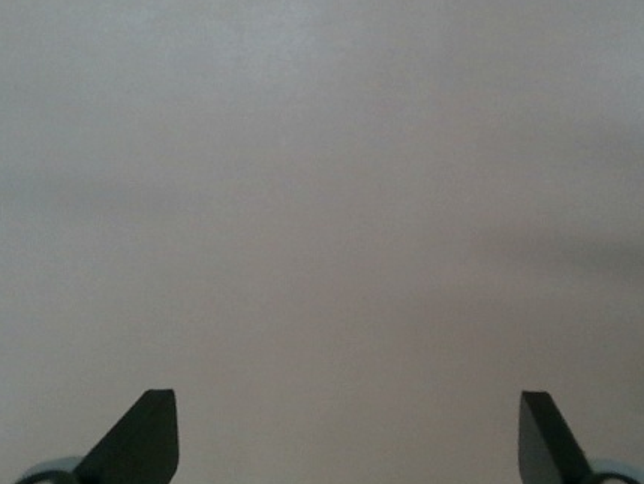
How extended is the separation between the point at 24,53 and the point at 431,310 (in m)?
0.475

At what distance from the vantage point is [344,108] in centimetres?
54.2

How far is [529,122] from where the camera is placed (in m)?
0.510

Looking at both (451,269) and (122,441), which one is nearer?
(122,441)

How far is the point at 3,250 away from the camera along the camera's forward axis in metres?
0.661

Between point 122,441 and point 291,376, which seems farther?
point 291,376

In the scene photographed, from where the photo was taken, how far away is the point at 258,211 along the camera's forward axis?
58.7 cm

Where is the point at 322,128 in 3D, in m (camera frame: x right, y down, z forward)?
(0.001, -0.108, 0.551)

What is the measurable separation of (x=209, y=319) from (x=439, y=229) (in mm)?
259

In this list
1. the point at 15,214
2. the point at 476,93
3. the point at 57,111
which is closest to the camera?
the point at 476,93

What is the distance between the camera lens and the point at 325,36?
0.528 meters

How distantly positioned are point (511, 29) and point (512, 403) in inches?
14.47

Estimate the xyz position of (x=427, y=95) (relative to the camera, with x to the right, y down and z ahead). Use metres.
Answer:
(0.097, -0.135, 0.523)

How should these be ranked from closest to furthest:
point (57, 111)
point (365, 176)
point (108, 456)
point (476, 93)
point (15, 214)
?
point (108, 456)
point (476, 93)
point (365, 176)
point (57, 111)
point (15, 214)

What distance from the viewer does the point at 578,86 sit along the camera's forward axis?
0.493 m

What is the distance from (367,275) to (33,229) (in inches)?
14.03

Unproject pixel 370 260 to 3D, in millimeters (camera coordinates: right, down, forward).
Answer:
(49, 18, 577)

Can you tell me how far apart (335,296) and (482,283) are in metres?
0.148

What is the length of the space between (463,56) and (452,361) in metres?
0.300

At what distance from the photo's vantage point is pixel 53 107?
0.604 m

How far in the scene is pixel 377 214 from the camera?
56.2 cm

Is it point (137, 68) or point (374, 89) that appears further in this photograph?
point (137, 68)

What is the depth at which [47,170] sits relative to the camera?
0.624 meters
